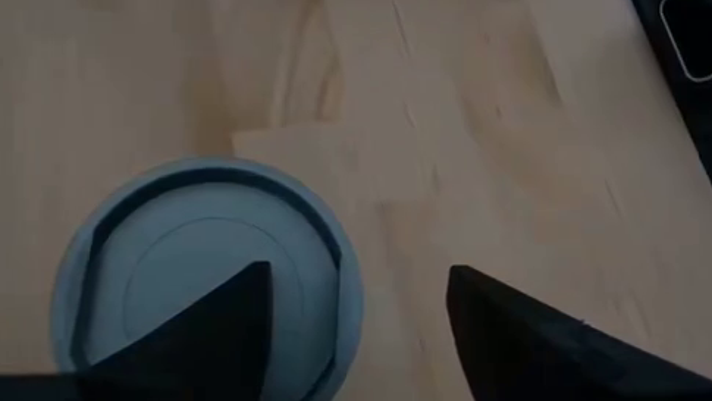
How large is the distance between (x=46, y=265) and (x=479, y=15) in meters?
0.195

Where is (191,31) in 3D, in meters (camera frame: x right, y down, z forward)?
(-0.063, -0.065, 0.179)

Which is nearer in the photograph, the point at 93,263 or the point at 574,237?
the point at 93,263

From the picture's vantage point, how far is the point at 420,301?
168 millimetres

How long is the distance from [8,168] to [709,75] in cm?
26.8

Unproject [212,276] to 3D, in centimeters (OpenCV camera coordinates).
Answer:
(-3.3, 1.7, 10.5)

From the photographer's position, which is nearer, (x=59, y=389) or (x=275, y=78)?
(x=59, y=389)

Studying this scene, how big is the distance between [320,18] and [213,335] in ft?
0.515

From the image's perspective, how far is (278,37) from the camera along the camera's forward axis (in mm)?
187

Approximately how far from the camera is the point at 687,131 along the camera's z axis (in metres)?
0.218

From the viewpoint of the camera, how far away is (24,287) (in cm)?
14.0

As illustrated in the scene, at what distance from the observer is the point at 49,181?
0.496 ft

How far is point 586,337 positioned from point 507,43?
16.6cm

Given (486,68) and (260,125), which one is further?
(486,68)

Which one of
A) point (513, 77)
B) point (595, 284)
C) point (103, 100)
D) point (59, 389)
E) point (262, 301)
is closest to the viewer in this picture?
point (59, 389)

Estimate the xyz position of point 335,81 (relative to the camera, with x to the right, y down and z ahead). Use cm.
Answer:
(-0.8, -4.6, 18.6)

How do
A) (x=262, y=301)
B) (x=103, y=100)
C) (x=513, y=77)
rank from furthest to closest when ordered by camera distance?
(x=513, y=77) > (x=103, y=100) > (x=262, y=301)

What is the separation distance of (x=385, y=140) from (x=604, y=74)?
109 millimetres

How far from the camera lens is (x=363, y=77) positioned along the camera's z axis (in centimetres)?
19.0

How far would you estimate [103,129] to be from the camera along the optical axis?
16.0 cm

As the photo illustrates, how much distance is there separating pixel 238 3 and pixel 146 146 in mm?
70

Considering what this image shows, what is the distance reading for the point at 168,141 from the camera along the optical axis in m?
0.164

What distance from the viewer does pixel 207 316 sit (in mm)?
74
